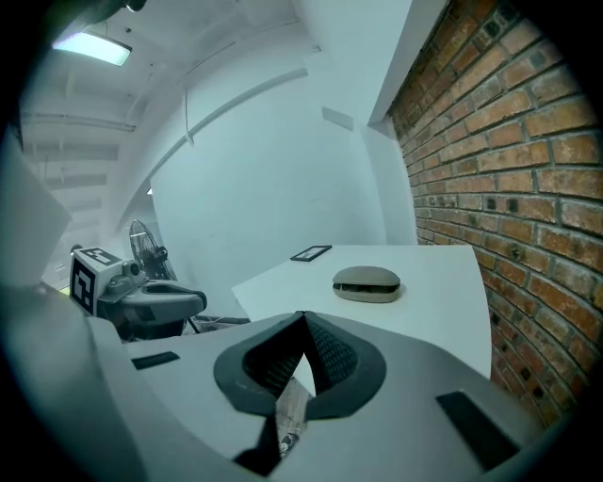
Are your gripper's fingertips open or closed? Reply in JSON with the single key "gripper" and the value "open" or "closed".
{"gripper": "closed"}
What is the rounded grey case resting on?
The white table
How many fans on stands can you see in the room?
One
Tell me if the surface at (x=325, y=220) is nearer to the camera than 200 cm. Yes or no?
Yes
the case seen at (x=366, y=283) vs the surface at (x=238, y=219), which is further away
The surface at (x=238, y=219)
